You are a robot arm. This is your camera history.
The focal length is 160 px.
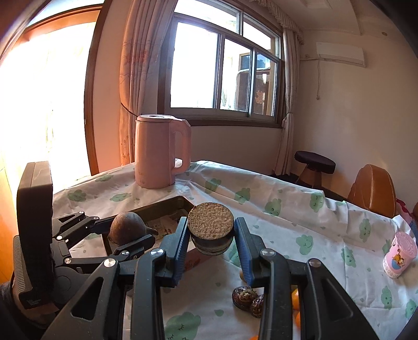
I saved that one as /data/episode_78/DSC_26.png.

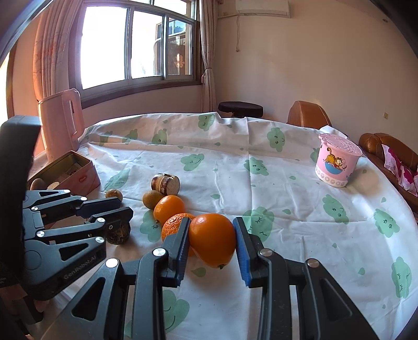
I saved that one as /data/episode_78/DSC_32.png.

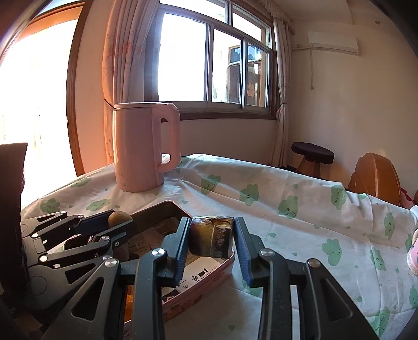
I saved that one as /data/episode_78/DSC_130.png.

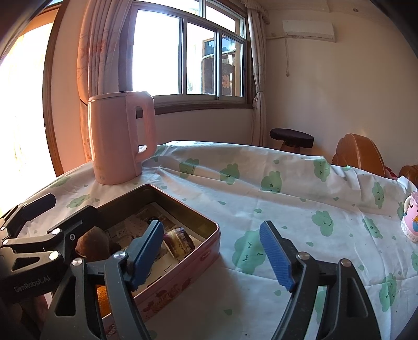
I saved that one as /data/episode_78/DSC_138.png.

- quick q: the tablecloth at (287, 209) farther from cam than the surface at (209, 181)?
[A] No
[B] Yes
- [A]
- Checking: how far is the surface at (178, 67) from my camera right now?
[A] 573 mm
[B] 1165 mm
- [B]
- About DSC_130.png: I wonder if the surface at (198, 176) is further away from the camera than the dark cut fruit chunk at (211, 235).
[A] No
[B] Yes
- [B]
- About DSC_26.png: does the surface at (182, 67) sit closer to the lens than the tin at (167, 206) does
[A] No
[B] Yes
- [A]
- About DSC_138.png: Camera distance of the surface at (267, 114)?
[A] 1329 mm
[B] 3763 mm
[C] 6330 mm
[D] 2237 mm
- [D]
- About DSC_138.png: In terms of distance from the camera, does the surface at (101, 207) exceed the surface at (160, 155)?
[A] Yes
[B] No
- [B]
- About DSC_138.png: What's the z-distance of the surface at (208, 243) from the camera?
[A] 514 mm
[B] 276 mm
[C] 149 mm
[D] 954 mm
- [C]
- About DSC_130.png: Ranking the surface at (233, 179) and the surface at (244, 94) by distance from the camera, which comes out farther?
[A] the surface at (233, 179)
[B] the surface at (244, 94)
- [B]
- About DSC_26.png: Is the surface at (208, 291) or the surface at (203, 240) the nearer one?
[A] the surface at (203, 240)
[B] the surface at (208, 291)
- [A]
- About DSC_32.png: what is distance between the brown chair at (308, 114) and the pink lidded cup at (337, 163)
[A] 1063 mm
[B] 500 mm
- [A]
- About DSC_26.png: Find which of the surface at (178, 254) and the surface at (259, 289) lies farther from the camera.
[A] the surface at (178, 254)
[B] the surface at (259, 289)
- [B]
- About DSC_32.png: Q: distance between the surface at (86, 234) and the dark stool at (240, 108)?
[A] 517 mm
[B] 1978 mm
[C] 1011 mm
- [B]
